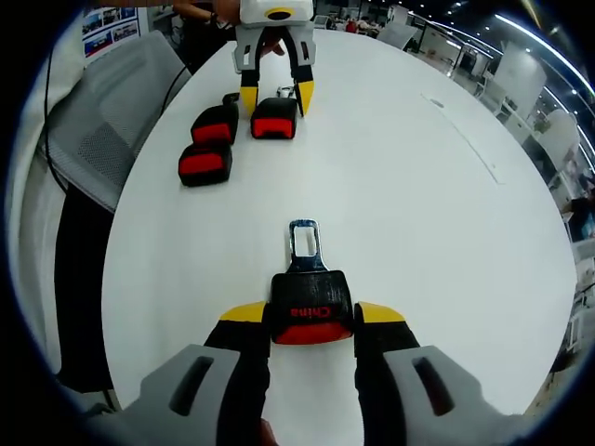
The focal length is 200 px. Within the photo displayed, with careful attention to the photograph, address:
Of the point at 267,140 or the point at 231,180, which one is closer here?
the point at 231,180

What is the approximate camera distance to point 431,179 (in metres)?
0.219

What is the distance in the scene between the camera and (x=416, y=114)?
31.3 cm

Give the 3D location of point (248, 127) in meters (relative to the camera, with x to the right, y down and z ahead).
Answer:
(-0.073, -0.126, 0.234)

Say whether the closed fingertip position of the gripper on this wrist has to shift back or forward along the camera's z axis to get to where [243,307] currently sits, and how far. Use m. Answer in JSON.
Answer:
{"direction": "back", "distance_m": 0.028}

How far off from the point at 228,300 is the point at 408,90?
57.4 centimetres

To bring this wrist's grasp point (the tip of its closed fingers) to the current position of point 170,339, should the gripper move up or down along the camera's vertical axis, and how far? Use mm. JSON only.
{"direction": "down", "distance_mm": 30}

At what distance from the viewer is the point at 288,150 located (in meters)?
0.215

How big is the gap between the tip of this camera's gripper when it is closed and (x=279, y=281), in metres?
0.031

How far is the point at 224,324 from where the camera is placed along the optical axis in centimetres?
8.0

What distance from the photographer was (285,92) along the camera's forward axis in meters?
0.283

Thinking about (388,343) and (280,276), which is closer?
(388,343)

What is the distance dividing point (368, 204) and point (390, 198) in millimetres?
31

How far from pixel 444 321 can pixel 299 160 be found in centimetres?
22.2

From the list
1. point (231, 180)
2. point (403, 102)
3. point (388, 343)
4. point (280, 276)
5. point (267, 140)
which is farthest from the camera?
point (403, 102)

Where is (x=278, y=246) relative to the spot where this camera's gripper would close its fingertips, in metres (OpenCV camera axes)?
(-0.024, -0.043, 0.031)

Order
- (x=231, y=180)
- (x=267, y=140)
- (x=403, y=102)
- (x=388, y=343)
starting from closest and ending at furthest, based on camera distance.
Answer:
(x=388, y=343) < (x=231, y=180) < (x=267, y=140) < (x=403, y=102)

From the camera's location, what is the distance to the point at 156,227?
0.504 feet

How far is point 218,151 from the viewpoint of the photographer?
163 mm

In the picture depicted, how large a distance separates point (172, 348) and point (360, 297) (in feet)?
0.508

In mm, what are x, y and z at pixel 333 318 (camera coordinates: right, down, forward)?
(18, 57, 106)

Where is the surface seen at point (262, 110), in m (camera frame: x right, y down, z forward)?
(-0.047, -0.129, 0.197)

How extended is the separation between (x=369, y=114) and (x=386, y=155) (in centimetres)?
10.9

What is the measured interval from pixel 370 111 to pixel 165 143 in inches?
13.08

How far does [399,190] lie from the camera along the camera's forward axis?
0.200 meters

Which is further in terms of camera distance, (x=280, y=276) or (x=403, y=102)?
(x=403, y=102)

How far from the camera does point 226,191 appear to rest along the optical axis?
18.0 centimetres
